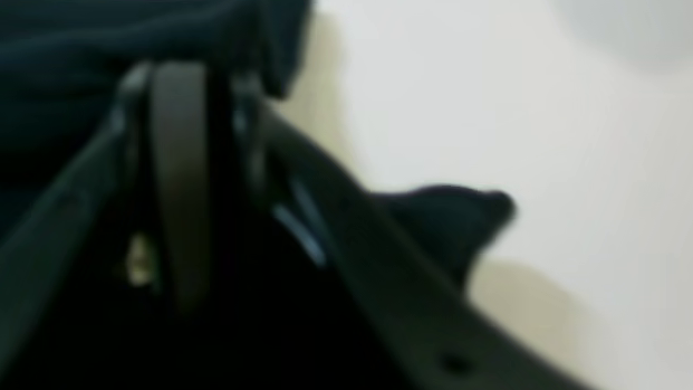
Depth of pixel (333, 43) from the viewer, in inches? 9in
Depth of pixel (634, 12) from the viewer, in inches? 9in
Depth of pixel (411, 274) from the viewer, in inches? 3in
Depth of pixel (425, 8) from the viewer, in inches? 9in
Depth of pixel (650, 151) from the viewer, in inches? 9in
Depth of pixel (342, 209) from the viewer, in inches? 3in
